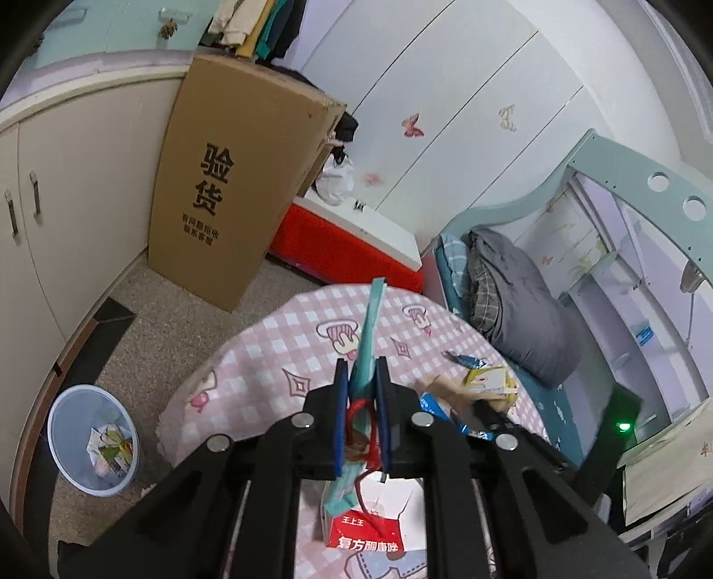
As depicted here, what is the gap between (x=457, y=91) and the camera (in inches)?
38.21

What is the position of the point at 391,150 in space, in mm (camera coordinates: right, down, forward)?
(160, -729, 1215)

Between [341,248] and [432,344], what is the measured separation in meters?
0.915

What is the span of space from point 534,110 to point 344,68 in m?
0.976

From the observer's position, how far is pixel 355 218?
1223 millimetres

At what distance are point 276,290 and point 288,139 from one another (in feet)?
2.484

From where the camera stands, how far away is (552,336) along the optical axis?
1.049m

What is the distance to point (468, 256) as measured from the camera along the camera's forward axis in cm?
132.8

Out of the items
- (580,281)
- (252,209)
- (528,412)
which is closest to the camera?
(528,412)

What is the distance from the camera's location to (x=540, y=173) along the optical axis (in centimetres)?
117.3

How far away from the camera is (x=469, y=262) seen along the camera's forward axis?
4.204ft

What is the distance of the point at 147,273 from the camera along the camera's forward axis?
852mm

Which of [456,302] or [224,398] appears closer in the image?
[224,398]

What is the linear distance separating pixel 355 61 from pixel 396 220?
2.934 ft

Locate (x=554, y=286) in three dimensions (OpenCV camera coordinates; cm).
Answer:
(144.6, -8.1, 165.0)

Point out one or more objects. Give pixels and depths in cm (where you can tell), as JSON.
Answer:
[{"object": "pale blue bin", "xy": [91, 438]}, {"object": "tall cardboard box", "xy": [231, 178], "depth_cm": 65.1}, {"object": "red string", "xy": [354, 408]}, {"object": "long teal tube wrapper", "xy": [369, 330]}, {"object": "pink checked table", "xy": [268, 356], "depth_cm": 21.2}, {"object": "bed", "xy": [513, 303], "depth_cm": 100.9}]

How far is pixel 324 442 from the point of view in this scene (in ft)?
0.229

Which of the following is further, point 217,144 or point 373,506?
point 217,144
